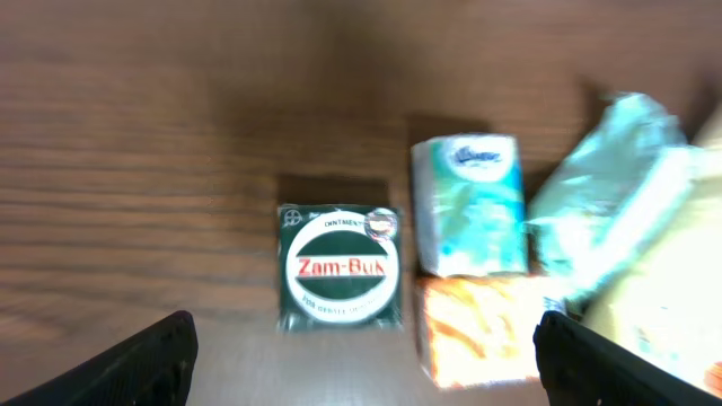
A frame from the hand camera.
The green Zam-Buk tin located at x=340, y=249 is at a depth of 18.4 cm.
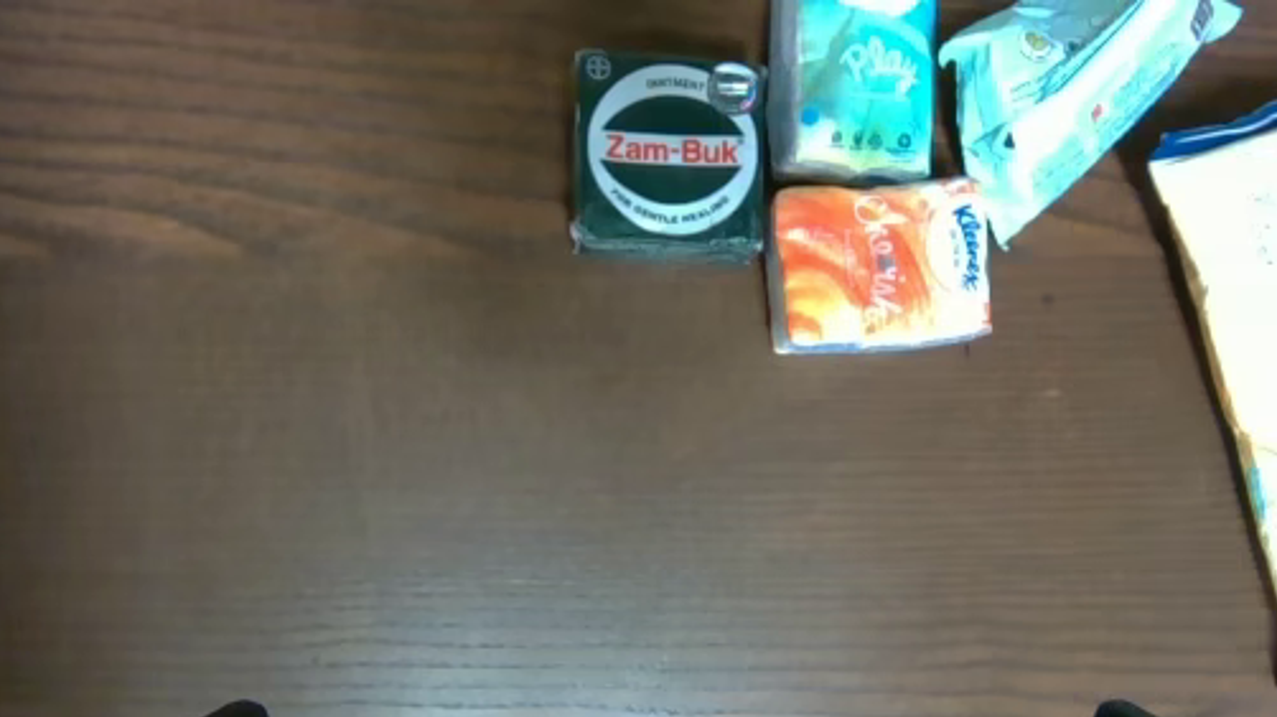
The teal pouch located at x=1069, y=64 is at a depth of 26.6 cm.
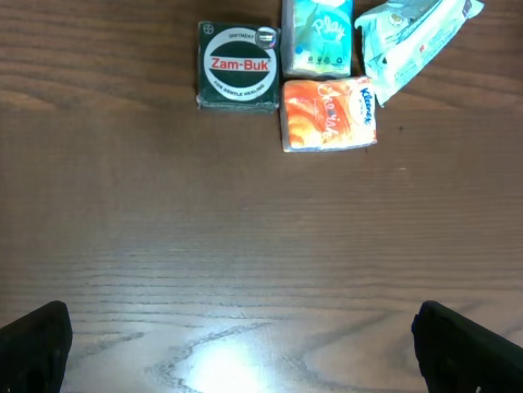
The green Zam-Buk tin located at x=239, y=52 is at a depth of 26.9 cm.
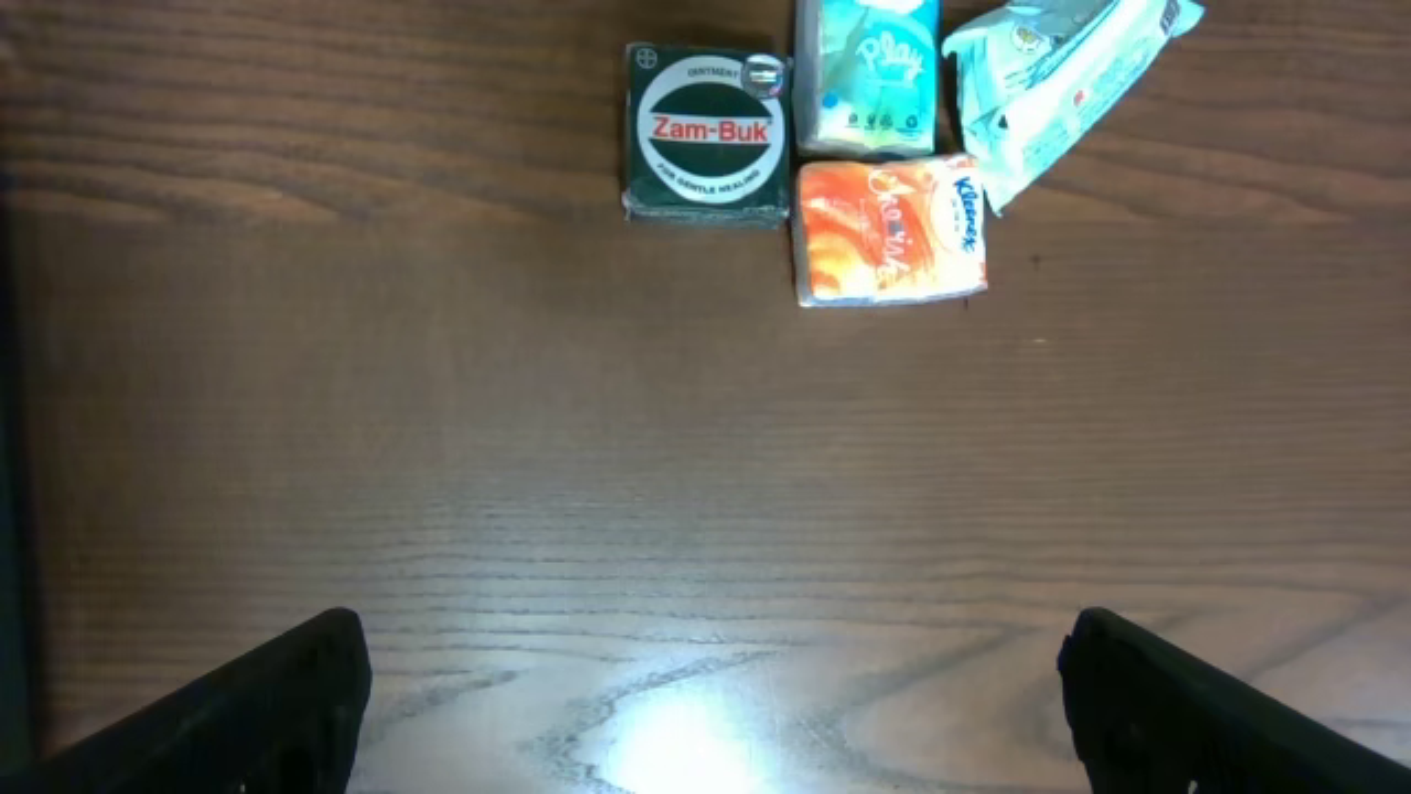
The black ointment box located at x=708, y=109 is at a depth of 26.9 cm.
